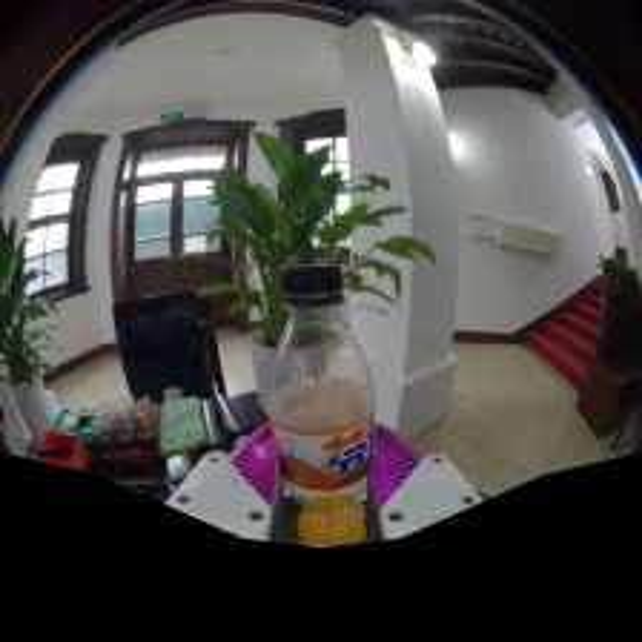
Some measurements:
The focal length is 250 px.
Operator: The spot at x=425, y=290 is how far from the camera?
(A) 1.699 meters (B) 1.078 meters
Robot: (B)
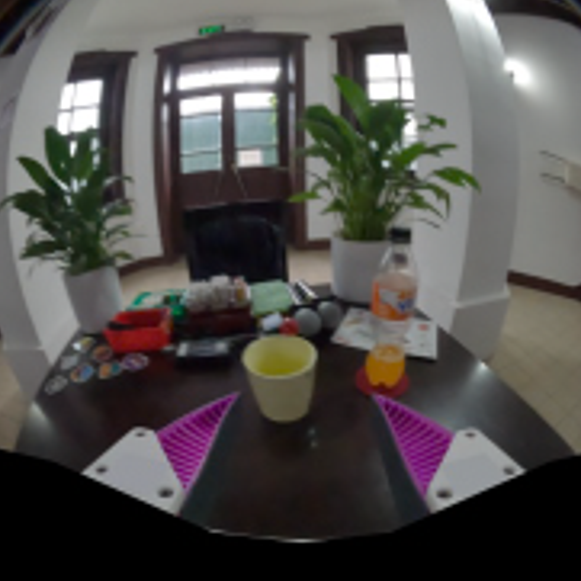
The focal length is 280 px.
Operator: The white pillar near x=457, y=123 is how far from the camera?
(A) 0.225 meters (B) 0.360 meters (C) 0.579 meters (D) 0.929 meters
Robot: (D)
